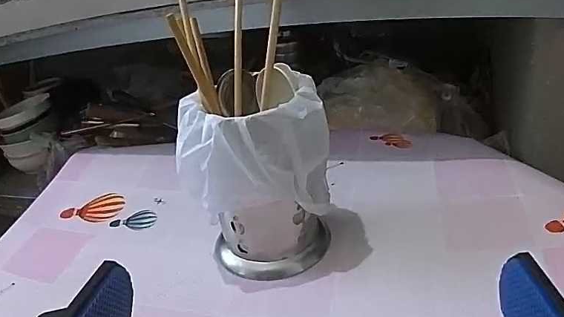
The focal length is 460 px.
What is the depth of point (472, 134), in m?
0.75
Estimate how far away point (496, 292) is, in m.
0.37
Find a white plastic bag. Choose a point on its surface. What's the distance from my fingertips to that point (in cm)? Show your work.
Where the fingertips would meet: at (316, 263), depth ≈ 12.9 cm
White plastic bag: at (262, 157), depth ≈ 36.5 cm
Ahead = object depth − fingertip depth = 36.5 − 12.9 = 23.6 cm
Right of the fingertips ≈ -4.1 cm
Down from the fingertips ≈ -2.0 cm
Distance = √(ahead² + right² + down²) = √(23.6² + (-4.1)² + (-2.0)²) = 24.0 cm
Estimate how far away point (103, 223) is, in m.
0.52
